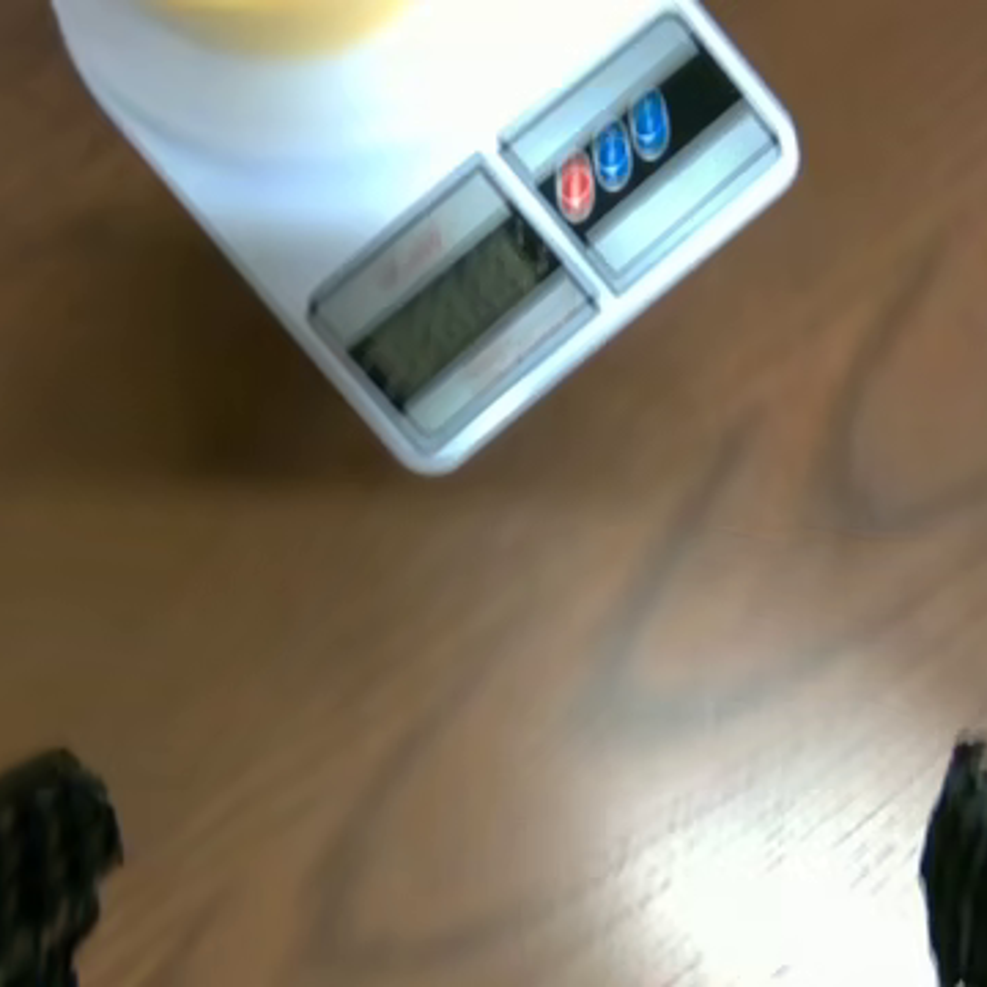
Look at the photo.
For the gripper to line up with the dark display at pixel (x=492, y=278), what vertical move in the gripper frame is needed? Answer: The dark display at pixel (x=492, y=278) is 14 millimeters up.
For alignment with the scale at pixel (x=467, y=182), is a left correction of the hand required? Write 1 for yes and 0 for no. Answer: 1
How far left or right of the fingertips is the dark display at pixel (x=492, y=278)? Answer: Looks like 10 millimeters to the left.
would 100 millimeters of forward travel leave the gripper short of the scale
Write 1 for yes and 0 for no. Answer: 1
Tell me the distance from the camera to the dark display at pixel (x=492, y=278). Answer: I'd estimate 258 millimeters.
Which way, up or down in its own camera frame, should the end effector shift to point directly at the scale? Answer: Nudge it up.
